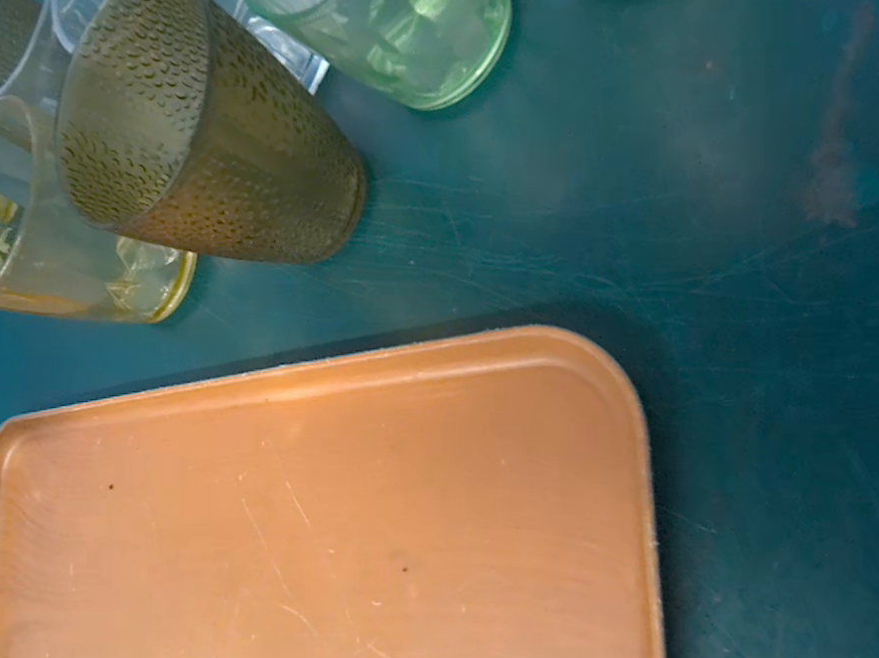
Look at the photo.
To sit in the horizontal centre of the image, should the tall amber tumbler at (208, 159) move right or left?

right

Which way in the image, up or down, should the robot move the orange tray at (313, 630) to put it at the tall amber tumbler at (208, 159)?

up

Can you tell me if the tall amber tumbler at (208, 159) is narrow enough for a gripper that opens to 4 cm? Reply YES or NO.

NO.

